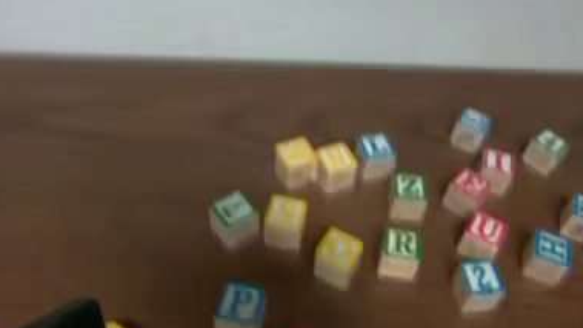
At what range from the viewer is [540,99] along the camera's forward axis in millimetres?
572

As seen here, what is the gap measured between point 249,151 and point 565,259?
297 mm

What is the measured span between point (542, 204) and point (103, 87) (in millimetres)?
463

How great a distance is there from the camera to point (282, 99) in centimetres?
54.6

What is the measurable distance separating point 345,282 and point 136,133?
0.25 meters

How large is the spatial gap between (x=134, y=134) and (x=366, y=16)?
276 mm

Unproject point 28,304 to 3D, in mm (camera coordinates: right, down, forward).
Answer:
(-190, 101, 385)

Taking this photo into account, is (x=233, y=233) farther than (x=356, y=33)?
No

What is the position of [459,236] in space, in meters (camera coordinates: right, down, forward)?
(0.151, 0.065, 0.438)

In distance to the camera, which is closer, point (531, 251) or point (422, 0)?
point (531, 251)

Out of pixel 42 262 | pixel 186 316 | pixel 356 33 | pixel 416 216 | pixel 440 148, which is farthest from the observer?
pixel 356 33

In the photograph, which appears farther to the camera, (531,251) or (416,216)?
(416,216)

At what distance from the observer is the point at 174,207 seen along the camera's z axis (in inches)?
17.57

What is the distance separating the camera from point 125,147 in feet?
1.61

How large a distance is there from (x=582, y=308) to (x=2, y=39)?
629mm

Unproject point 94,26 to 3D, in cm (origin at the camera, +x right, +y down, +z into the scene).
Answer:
(-20.9, -14.7, 55.2)

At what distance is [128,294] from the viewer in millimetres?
392

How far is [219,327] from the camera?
36.0 cm

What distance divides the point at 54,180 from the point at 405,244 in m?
0.31

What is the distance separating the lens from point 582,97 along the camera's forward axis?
58.0cm

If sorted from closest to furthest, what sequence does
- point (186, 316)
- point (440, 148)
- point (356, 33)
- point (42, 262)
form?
point (186, 316) → point (42, 262) → point (440, 148) → point (356, 33)

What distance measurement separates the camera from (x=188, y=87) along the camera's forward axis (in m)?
0.55

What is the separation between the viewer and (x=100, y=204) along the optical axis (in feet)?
1.46
